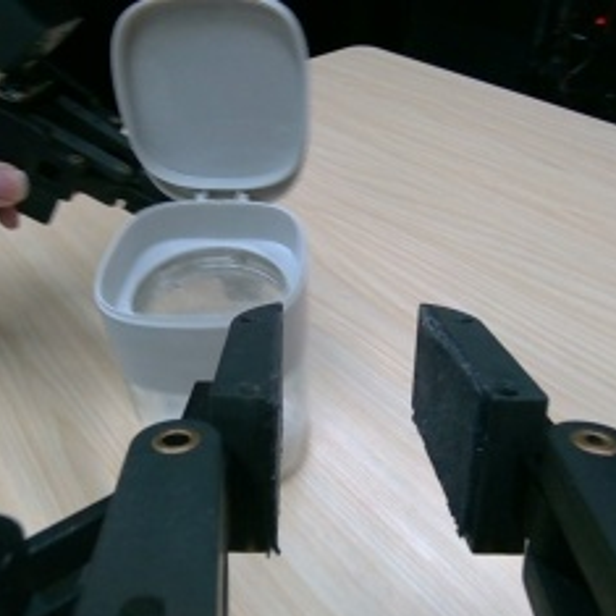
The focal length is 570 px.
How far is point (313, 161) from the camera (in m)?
0.482
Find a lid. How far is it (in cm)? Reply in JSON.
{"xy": [211, 58], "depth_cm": 21.9}
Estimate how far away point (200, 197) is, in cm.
24.3
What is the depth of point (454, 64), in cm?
165.1
